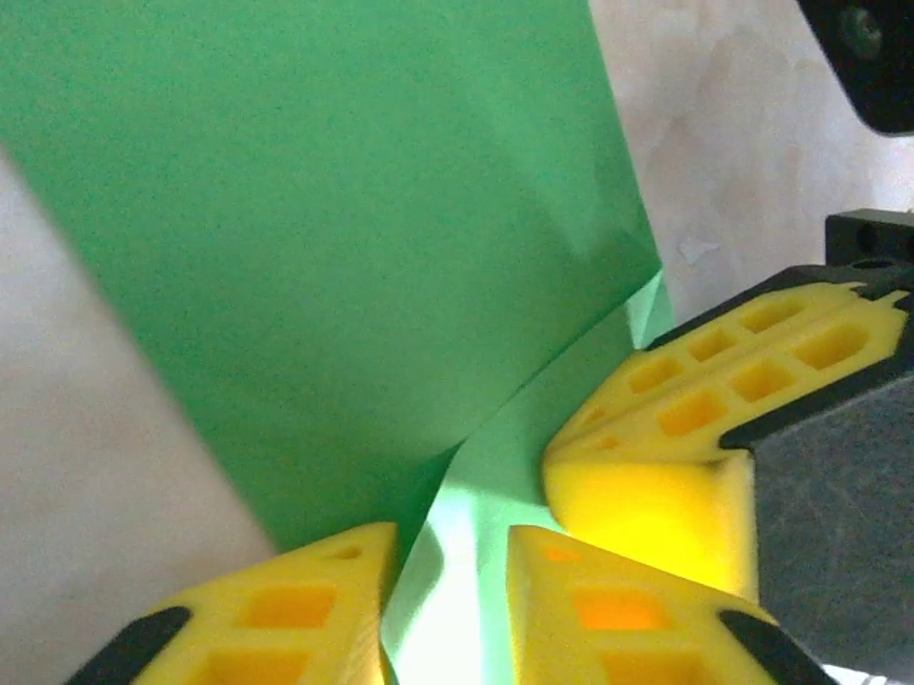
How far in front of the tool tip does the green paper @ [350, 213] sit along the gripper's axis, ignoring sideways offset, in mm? ~16 millimeters
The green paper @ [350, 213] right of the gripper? No
